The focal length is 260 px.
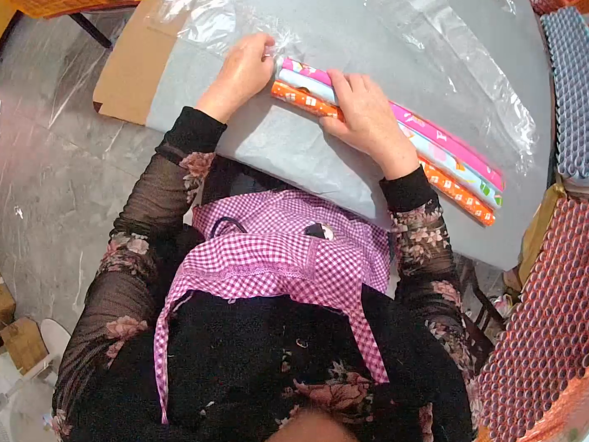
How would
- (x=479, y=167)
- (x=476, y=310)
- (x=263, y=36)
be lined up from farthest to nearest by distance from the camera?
(x=476, y=310), (x=479, y=167), (x=263, y=36)

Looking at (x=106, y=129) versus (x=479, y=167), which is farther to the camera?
(x=106, y=129)

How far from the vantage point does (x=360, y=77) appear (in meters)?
0.310

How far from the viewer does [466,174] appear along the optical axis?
36.5 centimetres

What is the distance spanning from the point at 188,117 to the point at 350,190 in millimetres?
255

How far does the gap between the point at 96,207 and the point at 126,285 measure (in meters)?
0.867

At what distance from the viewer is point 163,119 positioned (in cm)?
34.4

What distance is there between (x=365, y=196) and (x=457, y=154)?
0.184 metres

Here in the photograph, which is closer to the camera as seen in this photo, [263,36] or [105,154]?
[263,36]

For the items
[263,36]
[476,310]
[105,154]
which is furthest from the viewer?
[476,310]

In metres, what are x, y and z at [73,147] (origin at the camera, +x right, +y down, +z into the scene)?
(-0.928, -0.318, 0.755)

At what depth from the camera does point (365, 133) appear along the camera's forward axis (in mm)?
299

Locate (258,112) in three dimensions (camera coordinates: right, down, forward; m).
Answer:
(-0.053, -0.166, 0.365)

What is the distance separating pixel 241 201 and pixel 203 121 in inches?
5.96

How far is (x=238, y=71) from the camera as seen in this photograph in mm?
271

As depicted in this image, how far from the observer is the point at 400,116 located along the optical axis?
342 millimetres

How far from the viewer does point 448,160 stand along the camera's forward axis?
14.22 inches

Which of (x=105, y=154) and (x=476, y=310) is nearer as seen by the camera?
(x=105, y=154)

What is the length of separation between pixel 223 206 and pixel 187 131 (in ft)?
0.473

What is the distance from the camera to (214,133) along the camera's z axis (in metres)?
0.314

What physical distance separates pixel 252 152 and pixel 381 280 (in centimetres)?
30.7

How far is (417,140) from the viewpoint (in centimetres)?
35.0

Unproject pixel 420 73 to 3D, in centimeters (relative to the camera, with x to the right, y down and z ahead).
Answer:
(22.6, -25.8, 35.9)
